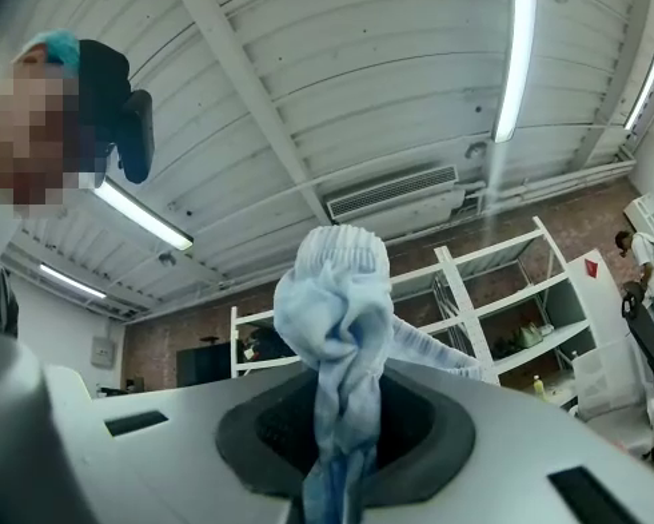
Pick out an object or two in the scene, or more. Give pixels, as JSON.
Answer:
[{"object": "cloth", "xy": [337, 309]}]

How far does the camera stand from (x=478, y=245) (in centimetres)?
201.0

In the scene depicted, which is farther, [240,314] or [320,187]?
[240,314]

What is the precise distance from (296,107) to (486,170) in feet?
6.917

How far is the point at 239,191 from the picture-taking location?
1.877 metres

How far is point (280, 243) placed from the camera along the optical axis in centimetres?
275.9

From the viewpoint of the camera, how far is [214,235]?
7.989 ft

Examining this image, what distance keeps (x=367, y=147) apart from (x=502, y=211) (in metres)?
2.033

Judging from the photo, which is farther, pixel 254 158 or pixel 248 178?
pixel 248 178

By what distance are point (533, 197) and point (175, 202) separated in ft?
13.779

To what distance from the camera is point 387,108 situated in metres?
1.319

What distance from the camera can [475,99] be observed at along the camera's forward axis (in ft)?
3.835

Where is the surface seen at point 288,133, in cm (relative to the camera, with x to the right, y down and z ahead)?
(-32.6, -102.9, 145.8)

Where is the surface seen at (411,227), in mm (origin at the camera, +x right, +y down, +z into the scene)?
(990, -403, 2211)

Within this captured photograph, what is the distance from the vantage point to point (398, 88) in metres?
1.173

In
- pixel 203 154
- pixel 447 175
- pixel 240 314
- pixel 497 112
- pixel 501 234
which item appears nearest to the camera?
pixel 497 112

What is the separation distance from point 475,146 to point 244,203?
2204 millimetres

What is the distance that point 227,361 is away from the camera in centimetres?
202.5
